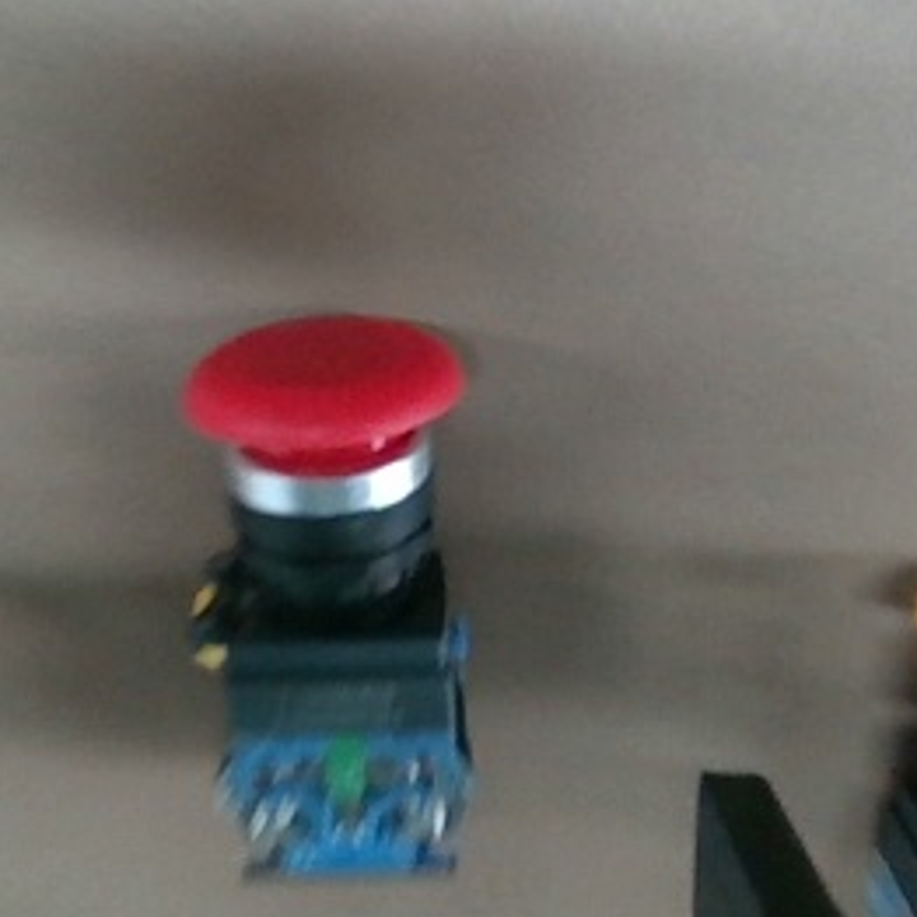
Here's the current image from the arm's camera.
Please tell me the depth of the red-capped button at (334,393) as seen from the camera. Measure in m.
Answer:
0.186m.
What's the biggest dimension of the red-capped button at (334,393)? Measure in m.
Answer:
0.038m.
